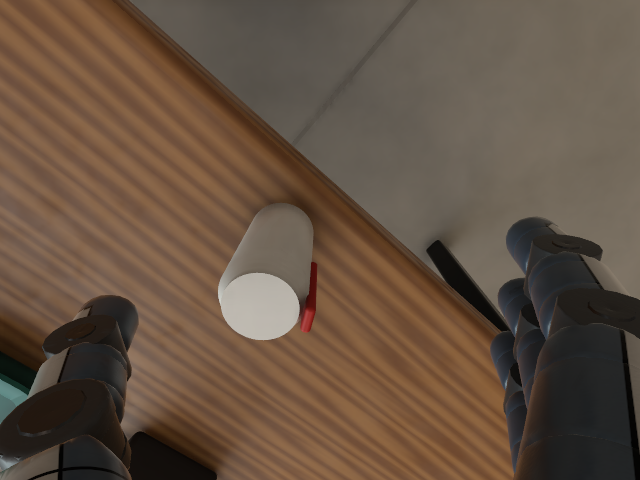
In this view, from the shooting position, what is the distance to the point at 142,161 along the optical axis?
0.771ft

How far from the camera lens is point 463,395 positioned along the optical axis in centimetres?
30.8

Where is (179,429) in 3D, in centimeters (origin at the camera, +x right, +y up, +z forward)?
(-12.7, -17.2, 32.6)

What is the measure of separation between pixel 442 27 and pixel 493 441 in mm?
926

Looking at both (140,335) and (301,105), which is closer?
(140,335)

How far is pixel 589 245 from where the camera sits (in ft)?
0.316

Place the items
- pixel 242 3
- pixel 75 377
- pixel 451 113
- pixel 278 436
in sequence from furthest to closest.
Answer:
pixel 451 113 → pixel 242 3 → pixel 278 436 → pixel 75 377

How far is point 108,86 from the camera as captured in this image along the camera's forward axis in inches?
8.58

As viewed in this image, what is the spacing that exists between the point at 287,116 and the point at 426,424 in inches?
33.45

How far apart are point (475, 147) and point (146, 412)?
99.7 centimetres

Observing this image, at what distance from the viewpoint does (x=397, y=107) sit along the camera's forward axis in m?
0.971

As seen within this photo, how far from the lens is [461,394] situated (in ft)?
1.009

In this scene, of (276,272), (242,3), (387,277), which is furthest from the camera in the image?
(242,3)

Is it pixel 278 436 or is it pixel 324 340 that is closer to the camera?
pixel 324 340

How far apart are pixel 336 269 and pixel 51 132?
0.206 metres

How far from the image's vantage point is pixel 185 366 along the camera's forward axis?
299 mm

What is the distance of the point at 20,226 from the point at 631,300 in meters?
0.327

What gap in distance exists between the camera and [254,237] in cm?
19.0

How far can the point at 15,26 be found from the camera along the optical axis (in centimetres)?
20.6

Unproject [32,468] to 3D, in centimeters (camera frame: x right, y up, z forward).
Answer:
(-5.3, -4.2, 6.7)

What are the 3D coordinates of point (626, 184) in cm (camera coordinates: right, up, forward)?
(88.9, 16.1, 104.5)

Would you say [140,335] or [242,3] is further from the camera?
[242,3]

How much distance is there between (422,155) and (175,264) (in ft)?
2.922
